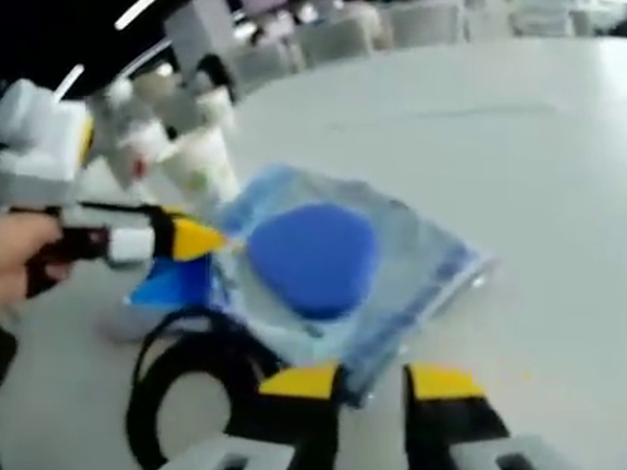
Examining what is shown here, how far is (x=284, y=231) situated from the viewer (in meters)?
0.223

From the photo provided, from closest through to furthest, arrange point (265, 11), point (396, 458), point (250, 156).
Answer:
point (396, 458) < point (250, 156) < point (265, 11)

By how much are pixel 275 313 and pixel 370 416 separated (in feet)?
0.261

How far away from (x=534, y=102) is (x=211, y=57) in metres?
3.023

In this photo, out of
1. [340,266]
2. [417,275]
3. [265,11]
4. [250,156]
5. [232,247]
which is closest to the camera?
[417,275]

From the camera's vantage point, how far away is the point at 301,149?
38.8cm

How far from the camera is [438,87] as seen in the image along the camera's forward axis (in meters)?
0.421

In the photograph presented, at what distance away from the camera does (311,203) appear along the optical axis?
0.237 metres

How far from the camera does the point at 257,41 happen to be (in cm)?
255.7

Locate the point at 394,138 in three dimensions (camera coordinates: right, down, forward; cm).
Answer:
(8.5, -10.3, 32.2)

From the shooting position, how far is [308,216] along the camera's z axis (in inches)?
8.88

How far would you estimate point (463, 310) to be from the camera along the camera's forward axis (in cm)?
14.4

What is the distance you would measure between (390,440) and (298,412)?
6.2 centimetres

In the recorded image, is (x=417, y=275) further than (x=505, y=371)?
Yes

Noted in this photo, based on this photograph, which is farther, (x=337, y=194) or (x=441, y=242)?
(x=337, y=194)

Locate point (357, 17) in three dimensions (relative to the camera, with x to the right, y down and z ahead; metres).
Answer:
(0.237, -1.468, 1.782)

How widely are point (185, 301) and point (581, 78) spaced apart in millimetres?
569

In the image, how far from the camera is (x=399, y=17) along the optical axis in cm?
123.0

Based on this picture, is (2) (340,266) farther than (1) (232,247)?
No

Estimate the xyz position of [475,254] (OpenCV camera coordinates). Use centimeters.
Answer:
(8.3, 1.1, 15.0)

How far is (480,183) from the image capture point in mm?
214

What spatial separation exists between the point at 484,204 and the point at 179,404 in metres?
0.235

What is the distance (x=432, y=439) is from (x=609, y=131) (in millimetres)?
330
